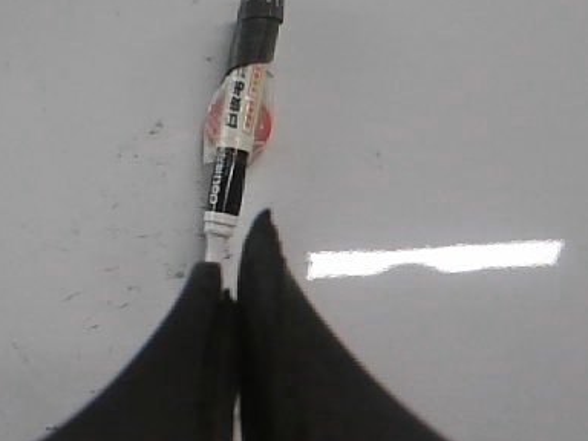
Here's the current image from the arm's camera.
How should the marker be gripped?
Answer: Close the jaws gently around the middle of its barrel, keeping the cap on.
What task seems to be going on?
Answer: The gripper seems to be reaching for a marker, perhaps to pick it up.
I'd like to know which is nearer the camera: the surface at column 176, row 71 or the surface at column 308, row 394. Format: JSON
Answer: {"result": "surface at column 308, row 394"}
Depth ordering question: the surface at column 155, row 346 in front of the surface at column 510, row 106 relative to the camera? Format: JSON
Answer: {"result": true}
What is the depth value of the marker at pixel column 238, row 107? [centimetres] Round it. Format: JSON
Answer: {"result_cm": 31}
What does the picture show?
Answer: A black and white marker lies on a glossy pale surface with dark smudges and a bright reflection, with dark gripper fingers in front.
